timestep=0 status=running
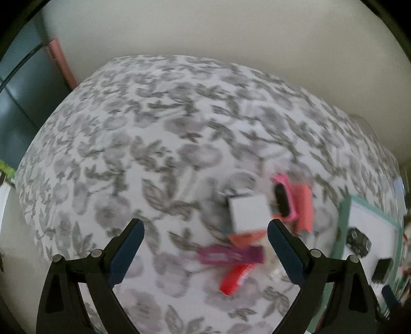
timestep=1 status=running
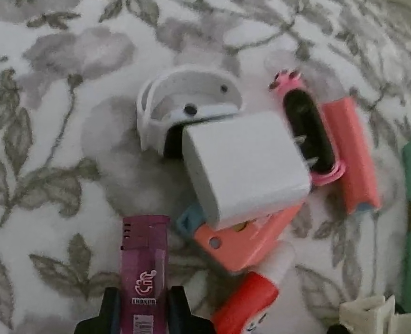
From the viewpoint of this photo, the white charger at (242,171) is 10.9 cm away.
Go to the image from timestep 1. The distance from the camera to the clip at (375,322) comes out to 11.8 cm.
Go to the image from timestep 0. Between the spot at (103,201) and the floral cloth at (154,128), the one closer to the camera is the spot at (103,201).
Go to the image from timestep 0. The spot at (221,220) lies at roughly 20.2 cm from the camera.
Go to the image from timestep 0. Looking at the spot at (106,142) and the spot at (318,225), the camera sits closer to the spot at (318,225).
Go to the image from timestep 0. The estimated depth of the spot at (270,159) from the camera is 23.6 cm.
